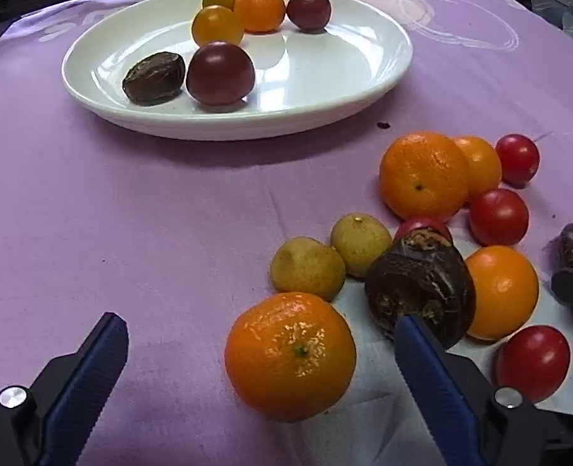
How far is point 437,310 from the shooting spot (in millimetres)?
119

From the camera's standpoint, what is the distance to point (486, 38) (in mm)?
336

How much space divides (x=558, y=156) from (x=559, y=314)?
5.41 inches

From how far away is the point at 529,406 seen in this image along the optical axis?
0.220 feet

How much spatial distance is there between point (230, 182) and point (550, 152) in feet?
0.745

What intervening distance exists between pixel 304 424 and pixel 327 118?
0.144m

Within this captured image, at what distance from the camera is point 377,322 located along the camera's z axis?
138 millimetres

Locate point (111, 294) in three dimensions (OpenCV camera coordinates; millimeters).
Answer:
(-74, 27, 153)

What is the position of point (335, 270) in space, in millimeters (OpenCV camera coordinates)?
(19, 14, 145)

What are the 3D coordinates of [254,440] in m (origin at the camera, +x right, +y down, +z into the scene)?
(-0.010, 0.072, 0.120)

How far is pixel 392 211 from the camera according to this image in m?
0.188

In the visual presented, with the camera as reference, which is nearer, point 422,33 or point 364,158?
point 364,158

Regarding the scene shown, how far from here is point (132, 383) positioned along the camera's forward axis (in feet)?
0.425

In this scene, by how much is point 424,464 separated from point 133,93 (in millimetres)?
247

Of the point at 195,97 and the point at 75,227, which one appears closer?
the point at 75,227

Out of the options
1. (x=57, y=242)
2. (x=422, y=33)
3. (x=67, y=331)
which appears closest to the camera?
(x=67, y=331)

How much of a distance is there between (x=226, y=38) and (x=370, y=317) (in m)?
0.221

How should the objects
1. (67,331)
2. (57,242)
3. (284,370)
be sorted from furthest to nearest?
(57,242), (67,331), (284,370)

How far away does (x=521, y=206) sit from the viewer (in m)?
0.164

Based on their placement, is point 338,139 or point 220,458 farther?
point 338,139

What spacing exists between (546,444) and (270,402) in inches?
3.11

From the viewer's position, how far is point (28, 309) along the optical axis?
0.143 m

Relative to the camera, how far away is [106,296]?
0.151m
